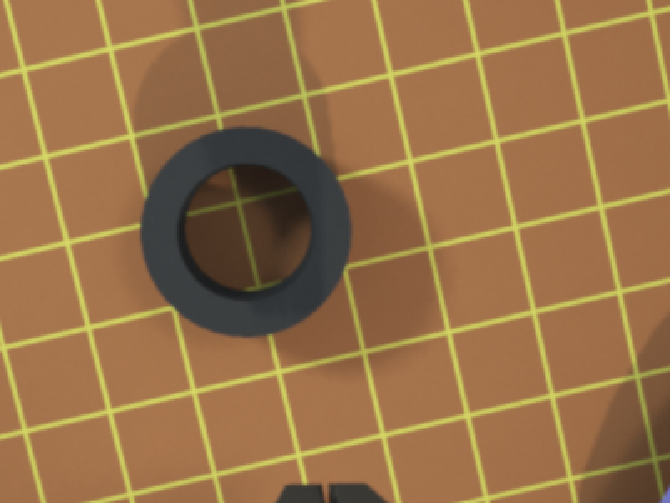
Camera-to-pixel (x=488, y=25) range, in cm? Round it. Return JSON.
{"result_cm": 20}
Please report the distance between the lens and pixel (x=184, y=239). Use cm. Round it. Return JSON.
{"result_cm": 19}
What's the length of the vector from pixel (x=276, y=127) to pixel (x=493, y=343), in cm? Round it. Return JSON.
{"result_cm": 8}
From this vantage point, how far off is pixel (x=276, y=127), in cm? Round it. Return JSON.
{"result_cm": 20}
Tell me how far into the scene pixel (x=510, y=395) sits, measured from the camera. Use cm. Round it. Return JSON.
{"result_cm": 21}
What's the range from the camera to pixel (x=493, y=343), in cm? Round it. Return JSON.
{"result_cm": 21}
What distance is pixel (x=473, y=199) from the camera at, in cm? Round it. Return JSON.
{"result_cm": 20}
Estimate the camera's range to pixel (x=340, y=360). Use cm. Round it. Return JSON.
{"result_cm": 21}
